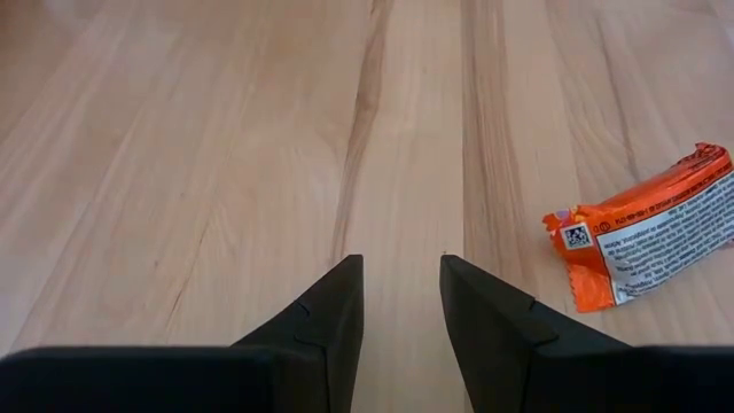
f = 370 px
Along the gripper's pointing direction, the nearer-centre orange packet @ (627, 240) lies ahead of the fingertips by 1.8 centimetres.
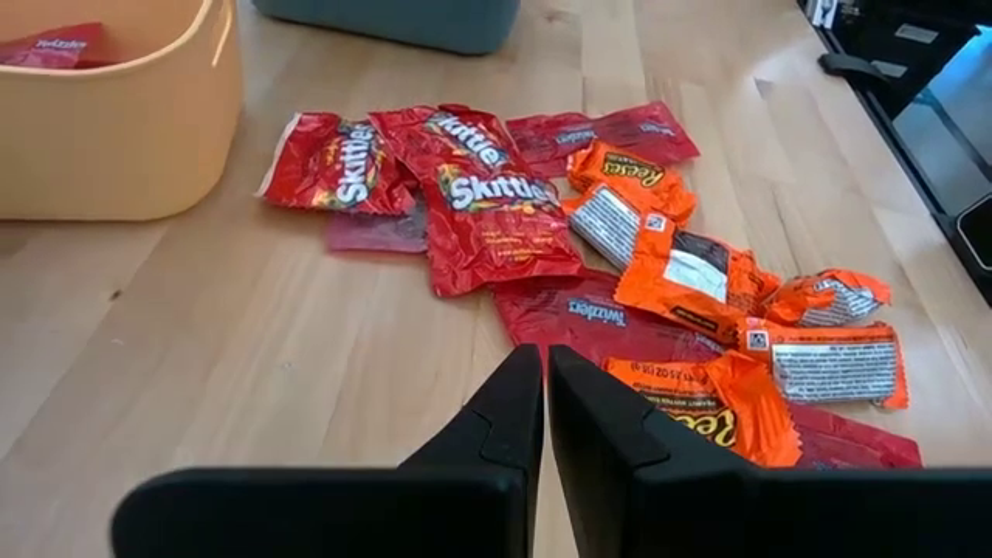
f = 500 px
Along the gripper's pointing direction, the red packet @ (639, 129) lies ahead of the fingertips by 23.2 centimetres.
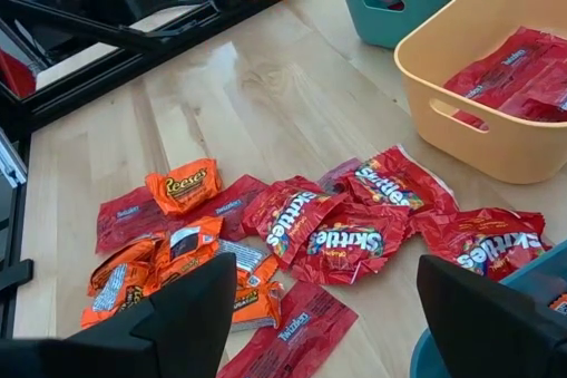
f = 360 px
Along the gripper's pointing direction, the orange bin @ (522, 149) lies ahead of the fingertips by 13.2 centimetres.
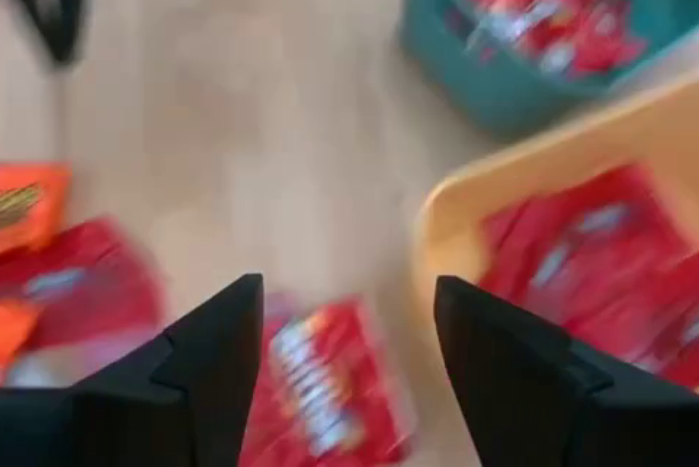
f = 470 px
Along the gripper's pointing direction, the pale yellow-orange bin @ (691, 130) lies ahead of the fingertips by 15.3 centimetres.
